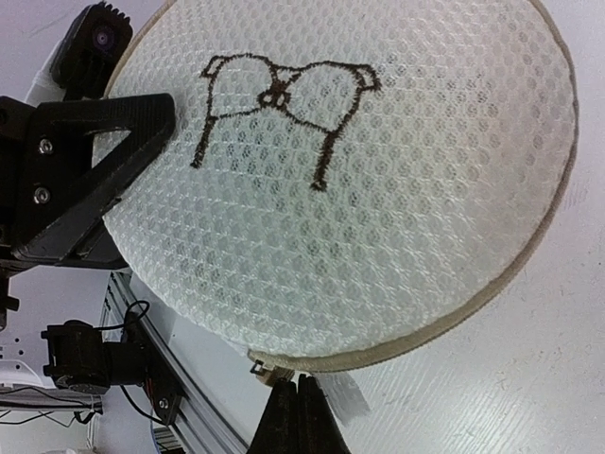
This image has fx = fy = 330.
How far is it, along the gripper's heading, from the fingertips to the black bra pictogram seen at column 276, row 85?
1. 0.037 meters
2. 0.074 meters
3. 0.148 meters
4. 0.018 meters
1.
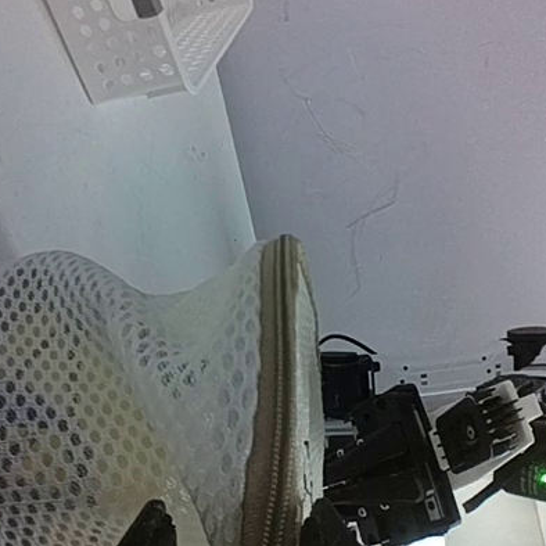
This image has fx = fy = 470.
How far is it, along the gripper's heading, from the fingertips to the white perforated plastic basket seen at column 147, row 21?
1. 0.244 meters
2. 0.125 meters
1.
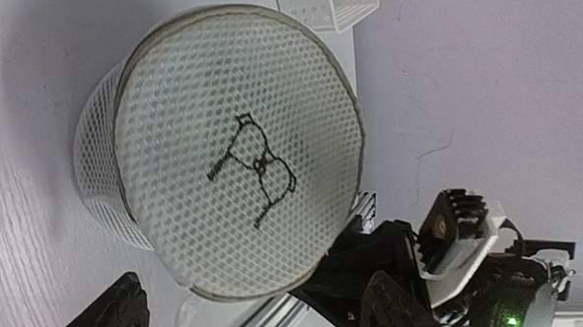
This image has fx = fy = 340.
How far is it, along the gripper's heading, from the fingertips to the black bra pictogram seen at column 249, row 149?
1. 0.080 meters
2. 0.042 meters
1.
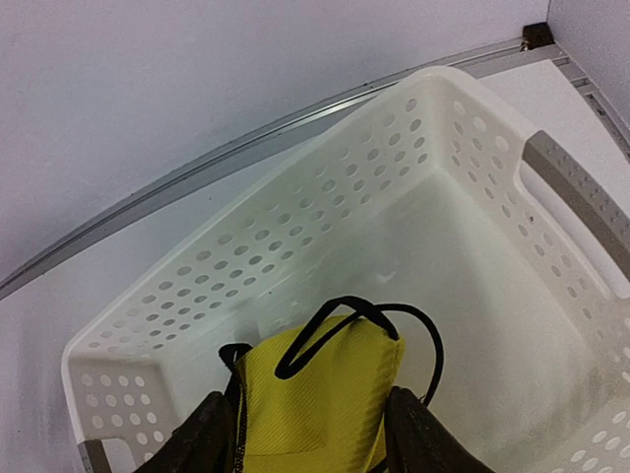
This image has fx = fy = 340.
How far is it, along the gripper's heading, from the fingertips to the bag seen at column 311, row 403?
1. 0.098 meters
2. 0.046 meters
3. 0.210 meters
2.
